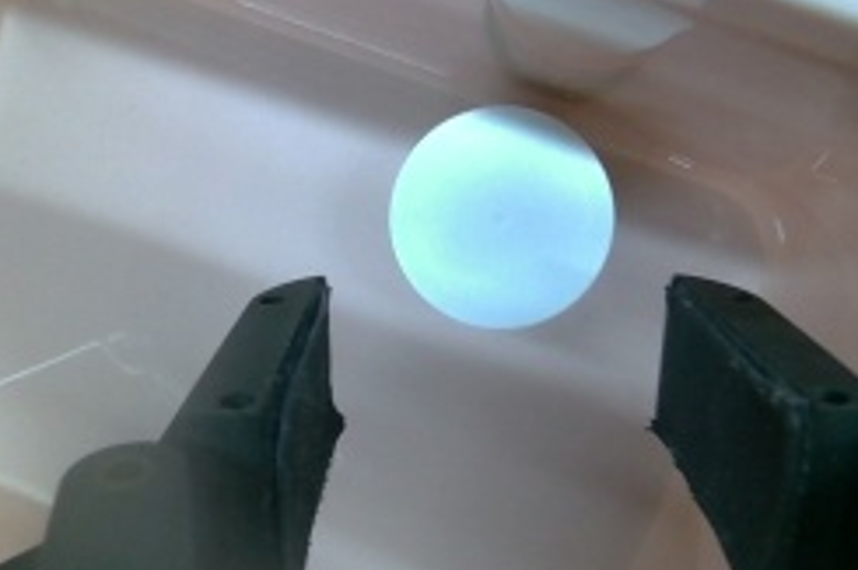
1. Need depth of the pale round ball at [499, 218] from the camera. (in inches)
Approximately 5.4 inches.
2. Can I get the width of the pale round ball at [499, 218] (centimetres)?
It measures about 4.0 centimetres.
